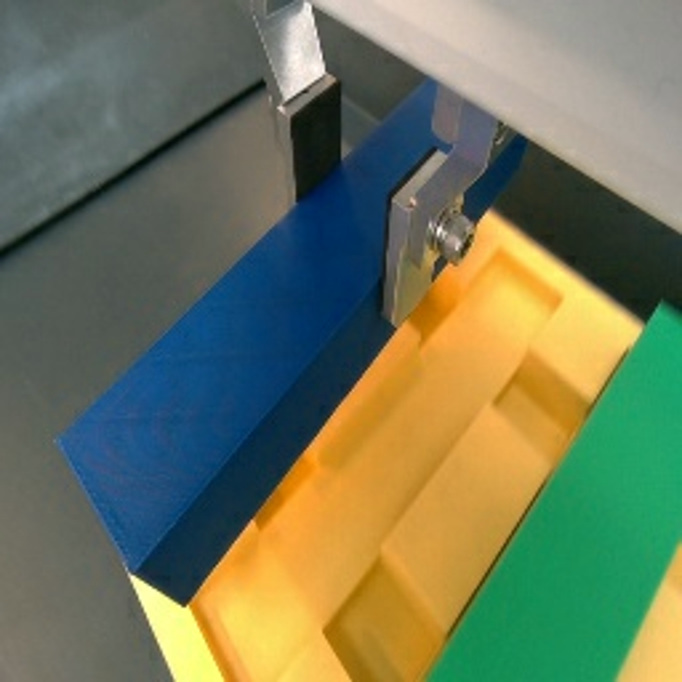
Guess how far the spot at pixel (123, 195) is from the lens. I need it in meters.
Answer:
Close to 0.354 meters.
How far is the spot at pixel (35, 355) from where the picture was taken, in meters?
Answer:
Maybe 0.282 meters.
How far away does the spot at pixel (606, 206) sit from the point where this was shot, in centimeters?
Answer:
Somewhere near 26.6 centimeters.
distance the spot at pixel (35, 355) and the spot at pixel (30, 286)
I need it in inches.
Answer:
It's about 2.2 inches.
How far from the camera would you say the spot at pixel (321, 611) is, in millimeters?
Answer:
That's 162 millimeters.
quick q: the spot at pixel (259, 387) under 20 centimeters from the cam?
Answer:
Yep
